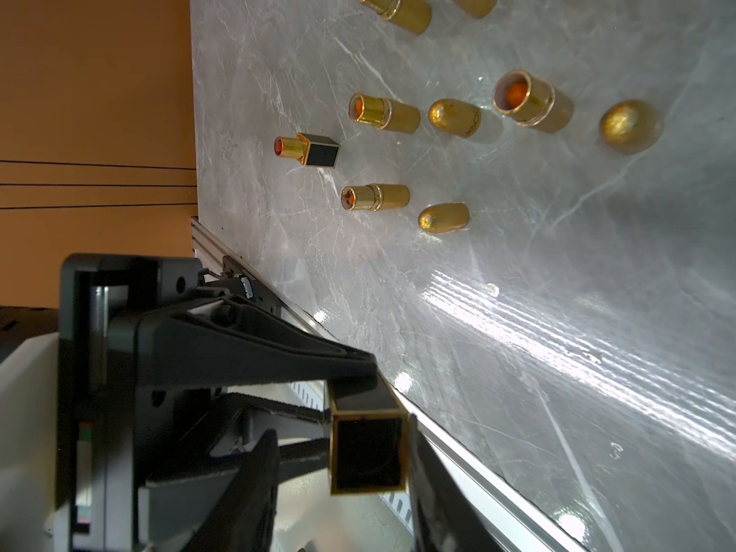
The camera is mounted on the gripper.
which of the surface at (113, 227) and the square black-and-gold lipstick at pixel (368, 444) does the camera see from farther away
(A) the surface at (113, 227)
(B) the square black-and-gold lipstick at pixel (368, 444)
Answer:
(A)
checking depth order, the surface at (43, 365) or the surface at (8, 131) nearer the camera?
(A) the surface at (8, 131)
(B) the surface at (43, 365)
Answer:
(B)
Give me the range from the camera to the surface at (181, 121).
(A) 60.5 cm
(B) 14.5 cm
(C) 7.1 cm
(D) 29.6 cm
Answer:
(A)
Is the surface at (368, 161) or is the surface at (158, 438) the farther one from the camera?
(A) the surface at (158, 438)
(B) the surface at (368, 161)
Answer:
(B)
